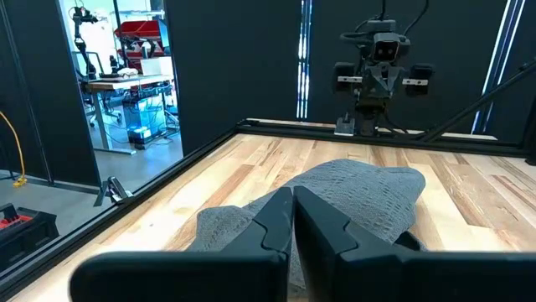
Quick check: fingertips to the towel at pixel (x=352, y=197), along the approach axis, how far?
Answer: 187 mm
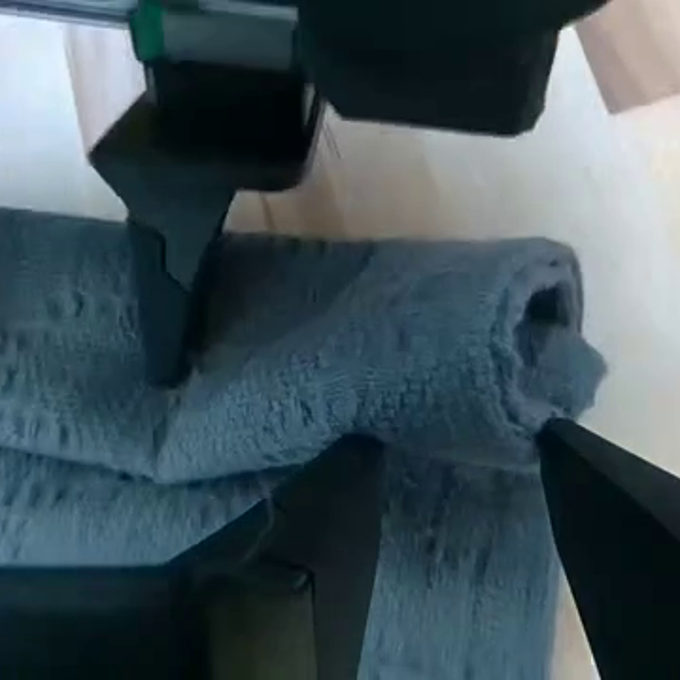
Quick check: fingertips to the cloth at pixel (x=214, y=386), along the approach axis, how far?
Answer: 26 mm
